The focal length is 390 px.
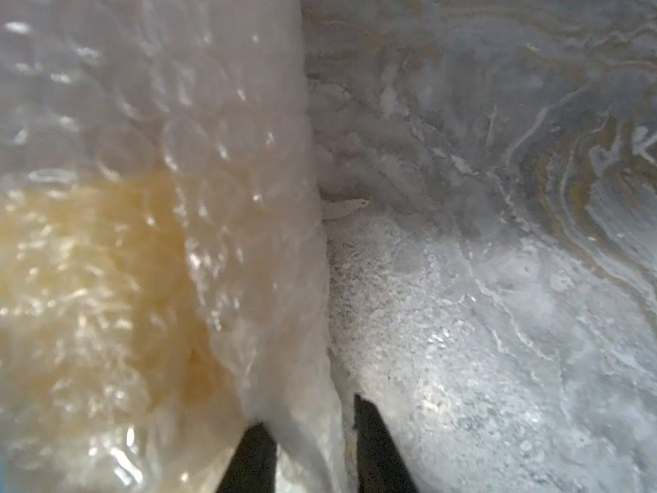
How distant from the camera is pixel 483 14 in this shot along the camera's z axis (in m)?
0.119

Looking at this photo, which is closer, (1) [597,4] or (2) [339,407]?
(1) [597,4]

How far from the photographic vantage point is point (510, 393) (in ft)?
0.485

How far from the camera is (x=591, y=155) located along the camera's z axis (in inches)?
4.84

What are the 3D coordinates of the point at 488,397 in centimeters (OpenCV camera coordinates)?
(5.9, 5.1, 15.0)

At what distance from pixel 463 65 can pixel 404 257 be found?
64 mm

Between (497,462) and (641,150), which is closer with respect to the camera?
(641,150)

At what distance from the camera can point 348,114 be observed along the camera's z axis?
0.447 feet

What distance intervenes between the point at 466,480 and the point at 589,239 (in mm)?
96

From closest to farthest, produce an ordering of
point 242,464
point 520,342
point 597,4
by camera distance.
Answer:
1. point 242,464
2. point 597,4
3. point 520,342

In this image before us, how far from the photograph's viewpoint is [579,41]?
116mm

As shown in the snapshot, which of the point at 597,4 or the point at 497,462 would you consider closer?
the point at 597,4

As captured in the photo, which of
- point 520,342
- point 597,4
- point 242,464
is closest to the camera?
point 242,464

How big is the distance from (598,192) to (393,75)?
0.245 feet

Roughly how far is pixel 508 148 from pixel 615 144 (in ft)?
0.101

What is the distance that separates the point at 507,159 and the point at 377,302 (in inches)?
2.58

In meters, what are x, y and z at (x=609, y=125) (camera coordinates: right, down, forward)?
(0.087, -0.035, 0.120)

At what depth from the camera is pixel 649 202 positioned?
123 millimetres

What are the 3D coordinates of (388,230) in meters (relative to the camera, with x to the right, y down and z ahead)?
(0.022, -0.006, 0.143)

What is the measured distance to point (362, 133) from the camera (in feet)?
0.449

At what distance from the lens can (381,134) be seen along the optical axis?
0.136 m

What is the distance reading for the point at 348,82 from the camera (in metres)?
0.134

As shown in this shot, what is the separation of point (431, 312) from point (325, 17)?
105 millimetres
